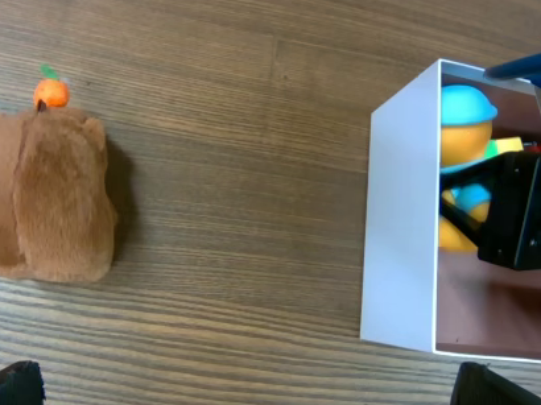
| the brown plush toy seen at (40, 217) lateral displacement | 107 millimeters to the left |
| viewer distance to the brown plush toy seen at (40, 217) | 219 millimeters |
